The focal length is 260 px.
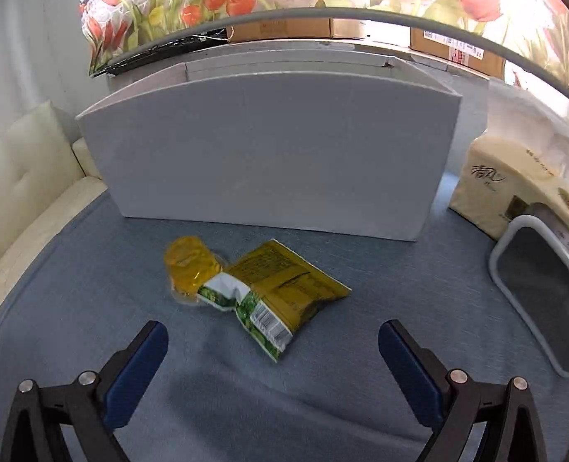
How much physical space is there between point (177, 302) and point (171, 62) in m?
0.574

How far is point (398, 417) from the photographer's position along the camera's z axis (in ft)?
0.327

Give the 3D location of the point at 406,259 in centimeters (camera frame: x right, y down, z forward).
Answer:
(9.3, 2.0, 17.6)

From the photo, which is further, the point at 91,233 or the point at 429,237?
the point at 91,233

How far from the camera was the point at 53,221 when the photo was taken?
667 mm

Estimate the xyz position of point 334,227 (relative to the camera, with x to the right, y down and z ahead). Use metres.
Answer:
(0.039, -0.003, 0.195)

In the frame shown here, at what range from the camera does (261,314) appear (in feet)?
0.429

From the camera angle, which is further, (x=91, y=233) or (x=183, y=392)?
(x=91, y=233)

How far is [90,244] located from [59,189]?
1.057 meters

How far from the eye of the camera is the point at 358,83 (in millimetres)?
116

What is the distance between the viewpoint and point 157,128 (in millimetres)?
153

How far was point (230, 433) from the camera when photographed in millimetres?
99

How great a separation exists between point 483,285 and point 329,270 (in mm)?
128

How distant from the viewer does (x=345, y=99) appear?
0.124 meters

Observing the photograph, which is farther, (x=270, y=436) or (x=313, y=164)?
(x=313, y=164)

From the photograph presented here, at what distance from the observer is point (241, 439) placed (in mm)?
97

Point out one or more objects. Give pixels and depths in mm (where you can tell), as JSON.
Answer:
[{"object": "grey-rimmed container", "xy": [503, 283]}, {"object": "tissue pack", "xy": [520, 184]}, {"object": "yellow jelly cup", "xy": [191, 264], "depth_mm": 153}, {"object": "blue tabletop", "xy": [68, 279], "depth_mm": 173}, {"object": "yellow-green packet", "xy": [276, 291], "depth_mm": 140}, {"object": "white box", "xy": [271, 150], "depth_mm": 157}]

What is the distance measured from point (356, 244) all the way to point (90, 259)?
240 millimetres
